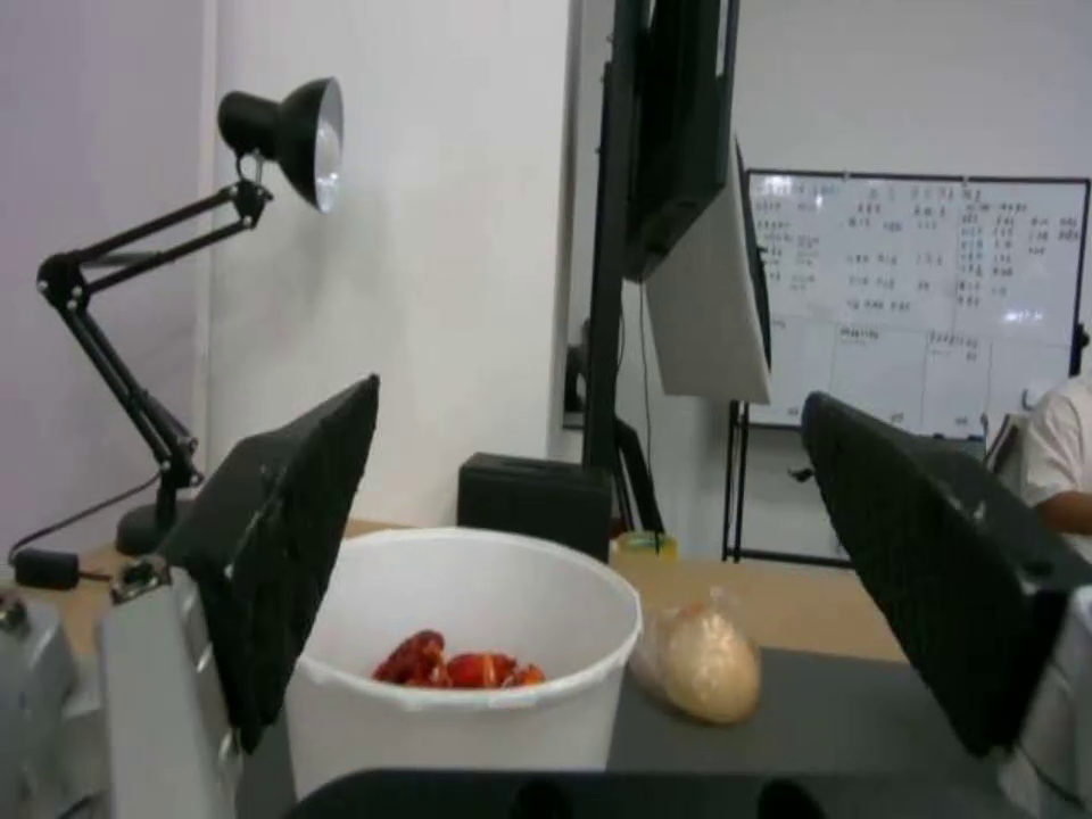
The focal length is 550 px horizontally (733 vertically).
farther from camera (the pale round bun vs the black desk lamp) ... The black desk lamp
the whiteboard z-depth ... 271.6 cm
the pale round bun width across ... 8.1 cm
